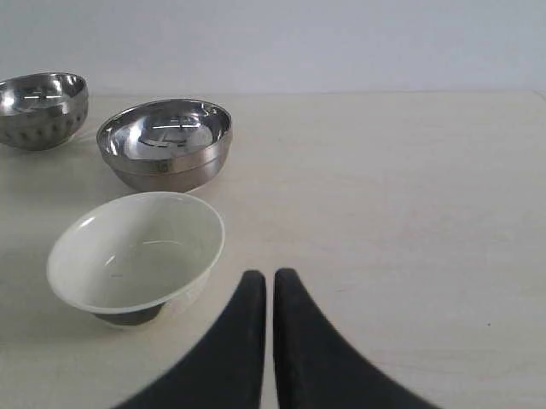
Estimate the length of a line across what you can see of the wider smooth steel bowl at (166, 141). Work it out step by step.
Real size ≈ 13.1 cm
Opposite edges: (97, 145), (229, 145)
Size in the image = 229 - 97 = 132 px
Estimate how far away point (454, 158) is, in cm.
50.0
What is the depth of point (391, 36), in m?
0.609
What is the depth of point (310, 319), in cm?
8.7
